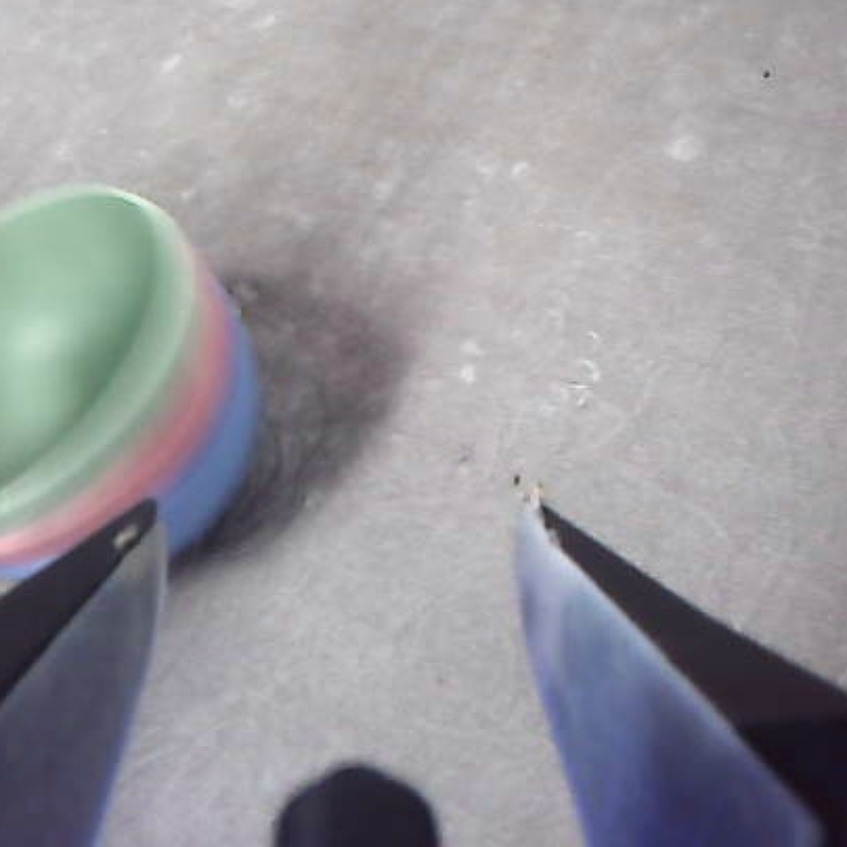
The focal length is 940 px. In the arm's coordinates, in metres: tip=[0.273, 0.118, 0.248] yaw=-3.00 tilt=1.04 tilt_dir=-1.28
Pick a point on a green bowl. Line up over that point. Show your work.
Green bowl: pixel (34, 349)
Spot straight below the gripper: (501, 836)
Offset right in the picture ≈ -0.175 m
Offset up in the picture ≈ 0.182 m
Picture right, in the arm's axes = (cos(yaw), sin(yaw)) = (cos(-3.00), sin(-3.00)) = (-0.990, -0.141)
Picture up, in the arm's axes = (-sin(yaw), cos(yaw)) = (0.141, -0.990)
Move = offset right × picture right + offset up × picture up = -0.175 × (-0.990, -0.141) + 0.182 × (0.141, -0.990) = (0.199, -0.156) m
Target = tip + move = (0.273, 0.118) + (0.199, -0.156) = (0.472, -0.038) m
Distance to move = √(0.199² + (-0.156)²) = 0.253 m
Lined up to begin with (within 0.02 m)? 0.253 ≥ 0.02, so no
